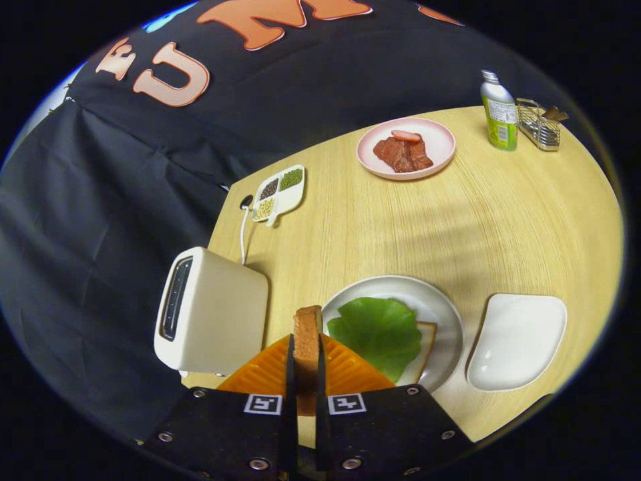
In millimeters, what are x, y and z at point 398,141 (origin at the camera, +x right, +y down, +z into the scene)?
(153, -221, 367)

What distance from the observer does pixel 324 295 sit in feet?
1.083

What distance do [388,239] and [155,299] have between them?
0.896m

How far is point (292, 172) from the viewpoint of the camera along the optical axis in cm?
54.3

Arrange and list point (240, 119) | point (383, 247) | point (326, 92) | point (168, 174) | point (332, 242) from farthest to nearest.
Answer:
point (168, 174) > point (240, 119) > point (326, 92) > point (332, 242) > point (383, 247)

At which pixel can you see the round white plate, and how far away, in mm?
(441, 314), 215 mm

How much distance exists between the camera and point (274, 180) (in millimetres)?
572

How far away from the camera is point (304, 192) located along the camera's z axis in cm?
49.6

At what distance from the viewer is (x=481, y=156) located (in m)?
0.290

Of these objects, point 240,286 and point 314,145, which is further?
point 314,145

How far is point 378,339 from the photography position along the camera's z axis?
229 mm

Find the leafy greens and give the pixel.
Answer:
(381, 328)

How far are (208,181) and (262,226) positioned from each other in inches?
23.35

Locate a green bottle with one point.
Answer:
(499, 111)

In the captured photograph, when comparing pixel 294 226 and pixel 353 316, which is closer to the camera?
pixel 353 316

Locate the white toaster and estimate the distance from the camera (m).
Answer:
(211,314), 0.260 m

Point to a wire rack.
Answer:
(539, 125)

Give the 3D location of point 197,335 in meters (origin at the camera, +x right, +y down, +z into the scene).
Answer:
(-0.160, 0.143, 0.230)

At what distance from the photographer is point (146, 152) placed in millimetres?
652

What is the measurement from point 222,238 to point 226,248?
0.063m

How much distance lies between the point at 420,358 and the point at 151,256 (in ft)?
3.155

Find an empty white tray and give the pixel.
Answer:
(517,341)

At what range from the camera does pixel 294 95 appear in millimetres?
464
